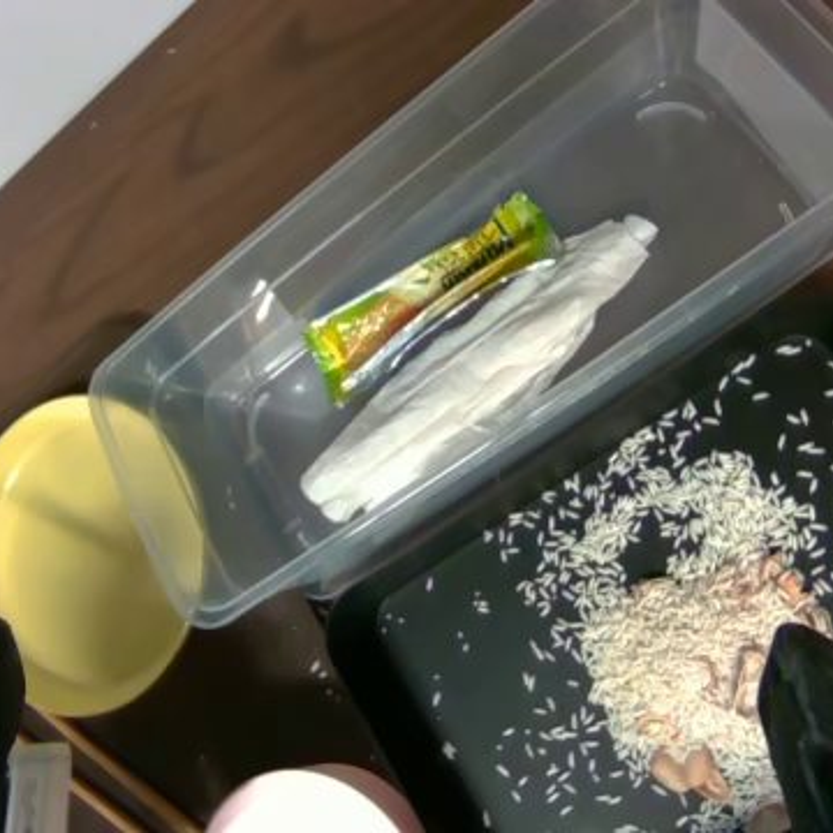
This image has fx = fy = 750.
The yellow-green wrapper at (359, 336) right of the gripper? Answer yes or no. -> No
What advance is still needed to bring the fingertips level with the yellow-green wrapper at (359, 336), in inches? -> 11 in
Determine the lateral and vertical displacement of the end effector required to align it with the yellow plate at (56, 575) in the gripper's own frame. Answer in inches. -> 8 in left, then 8 in down
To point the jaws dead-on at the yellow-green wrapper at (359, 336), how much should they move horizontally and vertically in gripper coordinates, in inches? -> 1 in left, then 2 in down
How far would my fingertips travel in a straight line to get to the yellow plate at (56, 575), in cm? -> 42 cm
